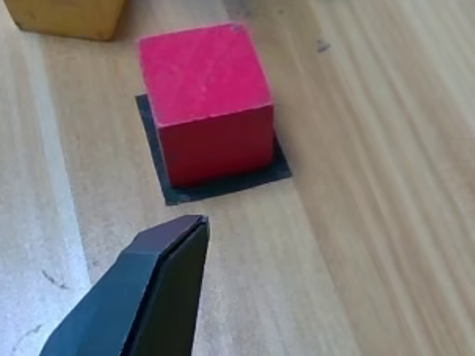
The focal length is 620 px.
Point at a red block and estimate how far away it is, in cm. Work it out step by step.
Pixel: (210, 101)
Endpoints: (193, 29), (227, 174)
Size in the image = √((227 − 193)² + (174 − 29)²) = 149 px
Physical size ≈ 5.4 cm
Distance from the camera = focal length × physical size ÷ size in the image = 620 × 5.4 ÷ 149 = 22.5 cm
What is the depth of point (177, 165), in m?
0.223
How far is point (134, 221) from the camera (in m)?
0.227
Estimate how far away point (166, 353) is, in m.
0.097
